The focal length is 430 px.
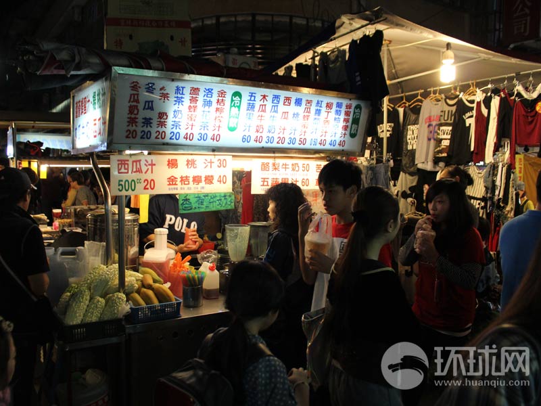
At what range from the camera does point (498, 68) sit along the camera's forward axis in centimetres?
684

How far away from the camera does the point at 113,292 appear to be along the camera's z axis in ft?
10.7

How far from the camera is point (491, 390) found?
1.04 metres

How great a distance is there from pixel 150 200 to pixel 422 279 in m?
3.26

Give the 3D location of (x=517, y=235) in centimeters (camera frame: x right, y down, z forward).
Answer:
(158, 21, 277)

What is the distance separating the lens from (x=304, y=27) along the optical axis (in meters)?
11.0

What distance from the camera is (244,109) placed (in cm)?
372

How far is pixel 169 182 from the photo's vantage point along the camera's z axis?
347 cm

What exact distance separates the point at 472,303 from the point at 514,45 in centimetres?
1000

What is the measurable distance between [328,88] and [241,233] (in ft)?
5.82

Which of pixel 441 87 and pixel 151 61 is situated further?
pixel 441 87

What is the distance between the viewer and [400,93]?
8.66m

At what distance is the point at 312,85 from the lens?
4191 mm

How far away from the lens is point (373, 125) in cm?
457

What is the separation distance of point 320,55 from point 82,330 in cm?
377

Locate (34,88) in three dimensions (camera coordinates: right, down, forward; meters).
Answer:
(-1.82, -0.88, 3.24)

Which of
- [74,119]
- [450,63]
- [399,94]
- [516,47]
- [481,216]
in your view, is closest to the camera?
[74,119]

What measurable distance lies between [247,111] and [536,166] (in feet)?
18.4

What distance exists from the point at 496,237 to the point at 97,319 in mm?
6407

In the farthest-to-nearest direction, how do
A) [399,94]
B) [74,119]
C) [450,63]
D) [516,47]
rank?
[516,47] → [399,94] → [450,63] → [74,119]

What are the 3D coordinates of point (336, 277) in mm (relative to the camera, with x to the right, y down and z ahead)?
(337, 379, 2198)

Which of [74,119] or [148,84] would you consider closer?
[148,84]

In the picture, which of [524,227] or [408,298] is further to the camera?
[408,298]
